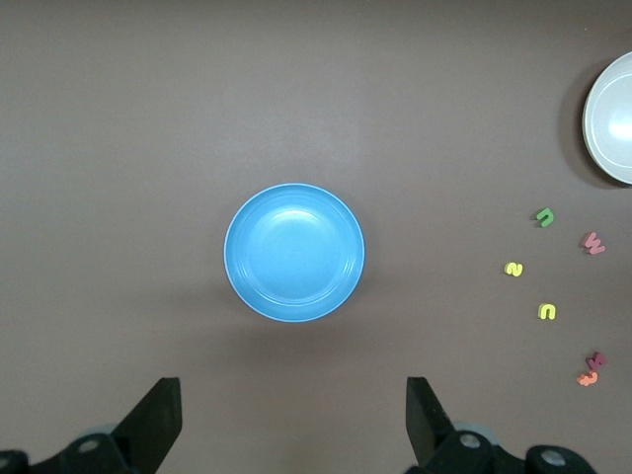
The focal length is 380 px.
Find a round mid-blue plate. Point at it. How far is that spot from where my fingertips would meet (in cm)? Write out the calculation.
Where the fingertips would meet: at (295, 386), depth ~ 16.4 cm
Round mid-blue plate: at (294, 242), depth ~ 55.6 cm
Forward = object depth - fingertip depth = 55.6 - 16.4 = 39.2 cm
Right of the fingertips ~ -2.5 cm
Down from the fingertips ~ -6.1 cm
Distance = sqrt(forward**2 + right**2 + down**2) = sqrt(39.2**2 + (-2.5)**2 + (-6.1)**2) = 39.8 cm
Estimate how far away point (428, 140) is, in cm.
56.2
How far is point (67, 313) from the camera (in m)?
0.547
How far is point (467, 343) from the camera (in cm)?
59.8
